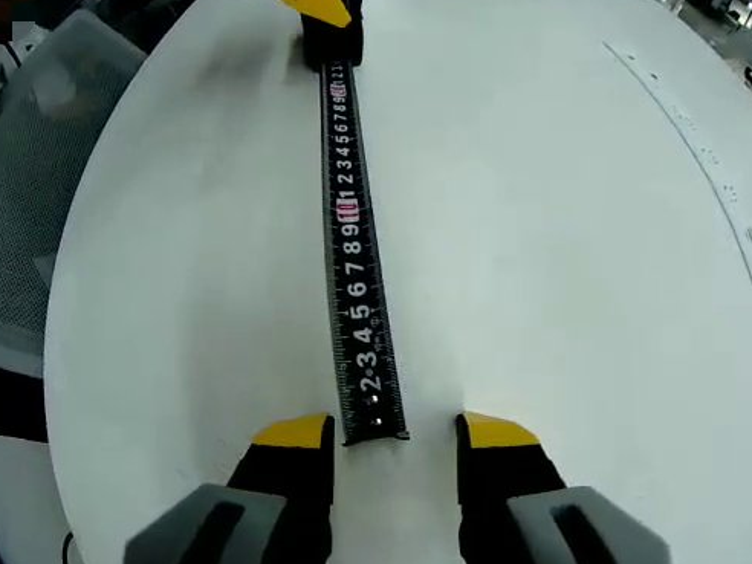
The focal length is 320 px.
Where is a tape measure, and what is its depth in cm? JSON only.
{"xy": [372, 413], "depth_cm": 11.3}
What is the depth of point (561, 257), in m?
0.15
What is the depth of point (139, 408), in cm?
12.2
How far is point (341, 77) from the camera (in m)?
0.20
